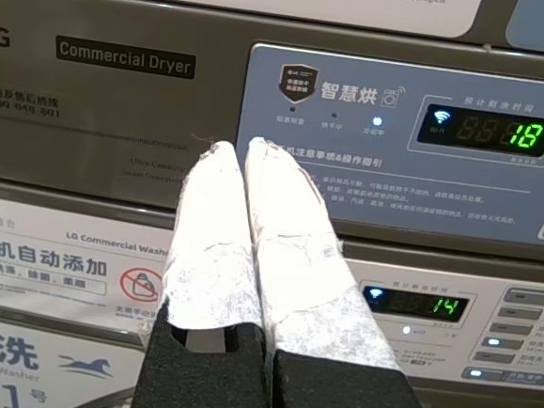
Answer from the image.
Operator: How far apart are the spot at pixel (x=460, y=26) and the spot at pixel (x=147, y=304) in real space, point to point (inches)? Round it.
Robot: 10 in
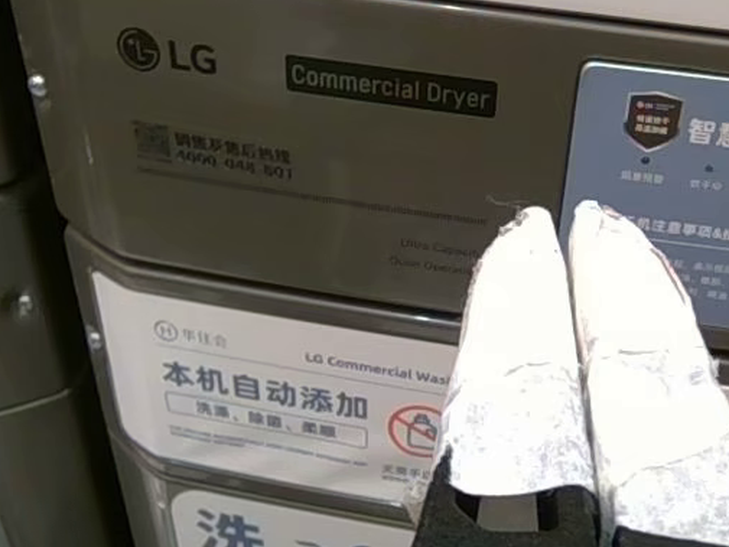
Operator: How far apart are the spot at pixel (x=282, y=468) and the spot at pixel (x=534, y=188) in real space, point to point (inches)? Round it.
Robot: 8 in
